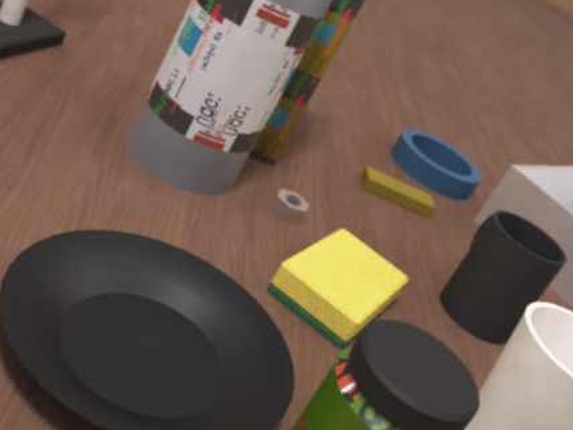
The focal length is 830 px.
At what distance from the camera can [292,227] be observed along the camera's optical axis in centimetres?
64.6

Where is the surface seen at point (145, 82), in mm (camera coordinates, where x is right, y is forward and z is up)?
(-125, 740, 118)

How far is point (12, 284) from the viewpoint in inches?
16.46

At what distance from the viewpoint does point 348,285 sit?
558 millimetres

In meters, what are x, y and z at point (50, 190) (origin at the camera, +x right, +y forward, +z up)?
(-0.147, 0.534, 0.016)

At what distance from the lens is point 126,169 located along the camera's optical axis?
0.600m

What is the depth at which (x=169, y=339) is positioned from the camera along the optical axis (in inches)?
18.25

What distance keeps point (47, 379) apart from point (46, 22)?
0.414m

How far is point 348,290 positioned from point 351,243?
0.065 metres

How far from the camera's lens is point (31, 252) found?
44.2 centimetres

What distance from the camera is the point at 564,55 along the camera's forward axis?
7.420 feet

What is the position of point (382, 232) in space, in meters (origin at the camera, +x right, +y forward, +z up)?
(0.083, 0.716, -0.015)

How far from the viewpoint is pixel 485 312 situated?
0.629m

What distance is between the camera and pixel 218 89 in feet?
1.881
